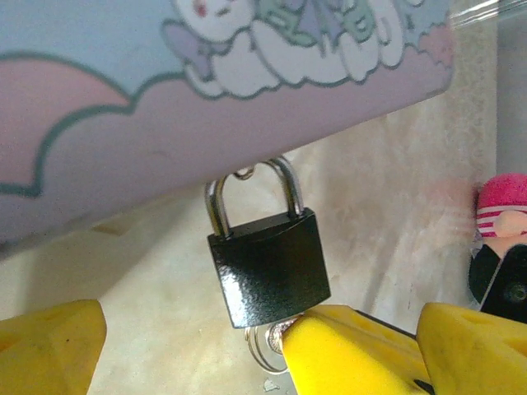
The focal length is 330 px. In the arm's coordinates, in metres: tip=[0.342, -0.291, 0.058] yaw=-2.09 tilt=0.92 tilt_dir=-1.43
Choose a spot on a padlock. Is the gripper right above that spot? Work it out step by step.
Padlock: pixel (268, 258)
Where the gripper would land: (244, 313)
Offset right in the image ≈ 0.004 m
Offset up in the image ≈ 0.017 m
Image right, in the arm's axes = (cos(yaw), sin(yaw)) = (cos(-2.09), sin(-2.09)) = (-0.496, -0.868)
Image up, in the arm's axes = (-sin(yaw), cos(yaw)) = (0.868, -0.496)
Move = offset right * image right + offset up * image up = 0.004 * (-0.496, -0.868) + 0.017 * (0.868, -0.496) = (0.013, -0.012) m
Goal = tip + move = (0.342, -0.291) + (0.013, -0.012) = (0.355, -0.303) m
Distance to move = sqrt(0.013^2 + (-0.012)^2) = 0.018 m
Lined up (within 0.02 m)? 0.018 < 0.02, so yes
